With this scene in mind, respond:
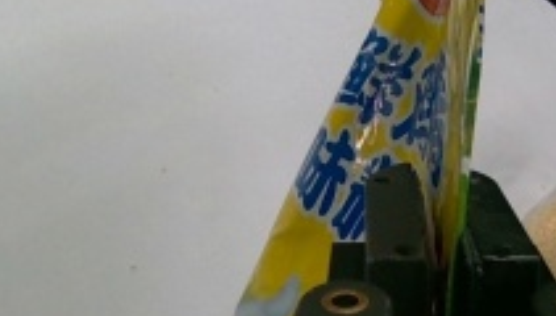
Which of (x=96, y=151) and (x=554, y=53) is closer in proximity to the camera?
(x=96, y=151)

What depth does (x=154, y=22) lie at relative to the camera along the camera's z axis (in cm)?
33.2

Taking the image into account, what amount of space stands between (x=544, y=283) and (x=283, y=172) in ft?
0.716

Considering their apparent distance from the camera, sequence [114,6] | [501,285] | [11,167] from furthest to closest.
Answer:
[114,6], [11,167], [501,285]

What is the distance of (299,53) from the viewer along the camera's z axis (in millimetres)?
353

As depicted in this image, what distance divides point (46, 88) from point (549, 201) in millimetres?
261

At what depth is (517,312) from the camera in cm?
7.4

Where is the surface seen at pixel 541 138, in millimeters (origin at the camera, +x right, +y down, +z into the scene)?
(184, -15, 379)

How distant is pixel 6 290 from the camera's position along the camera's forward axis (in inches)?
8.55

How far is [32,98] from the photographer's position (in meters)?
0.275

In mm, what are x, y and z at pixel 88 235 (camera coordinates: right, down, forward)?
(-74, 32, 240)

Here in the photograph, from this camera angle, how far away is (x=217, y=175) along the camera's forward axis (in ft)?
0.912

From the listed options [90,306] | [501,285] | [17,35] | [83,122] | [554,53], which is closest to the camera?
[501,285]

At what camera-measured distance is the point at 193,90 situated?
1.010 ft

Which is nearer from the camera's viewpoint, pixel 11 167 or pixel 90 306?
pixel 90 306

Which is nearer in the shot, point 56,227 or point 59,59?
point 56,227

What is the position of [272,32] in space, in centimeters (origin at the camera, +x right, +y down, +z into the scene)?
(-0.1, -7.5, 35.8)

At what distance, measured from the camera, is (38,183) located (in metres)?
0.249

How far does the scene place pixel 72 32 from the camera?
308 mm

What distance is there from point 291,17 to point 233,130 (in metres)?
0.111

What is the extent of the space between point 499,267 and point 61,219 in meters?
0.203

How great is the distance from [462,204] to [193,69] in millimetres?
247
